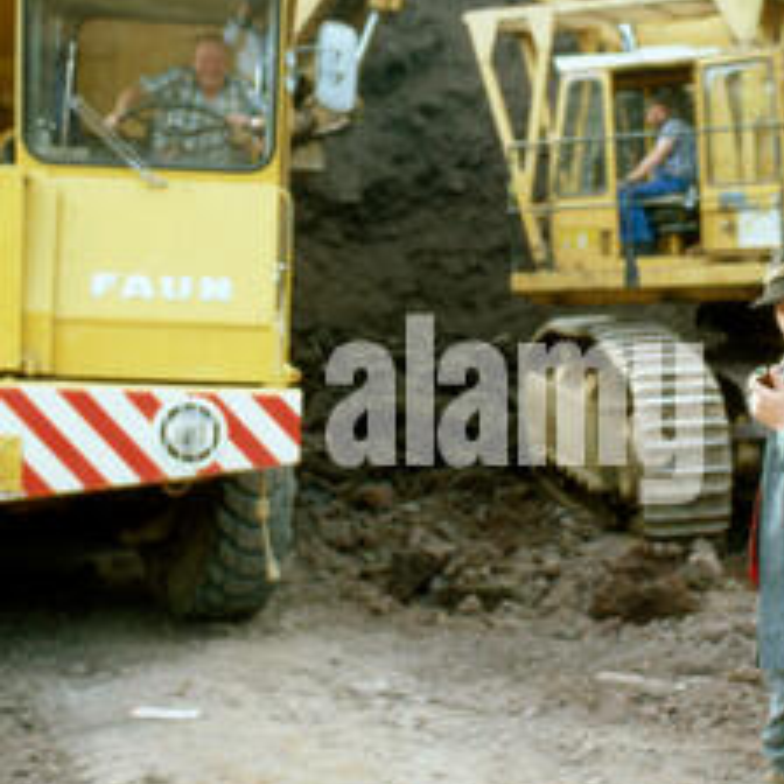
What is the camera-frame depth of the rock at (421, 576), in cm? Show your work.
Edge pixels: (386, 573), (443, 573)
Physical size parallel to the image plane ≈ 30.0 cm
Apparent size = 443 - 386 = 57 px
Focal length ≈ 1650 px
Depth = focal length × physical size / apparent size = 1650 × 30.0 / 57 = 868.4 cm
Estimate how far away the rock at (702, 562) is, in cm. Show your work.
Edge pixels: (704, 540), (704, 590)
Physical size parallel to the image plane ≈ 26.2 cm
Apparent size = 590 - 540 = 50 px
Depth = focal length × physical size / apparent size = 1650 × 26.2 / 50 = 864.6 cm
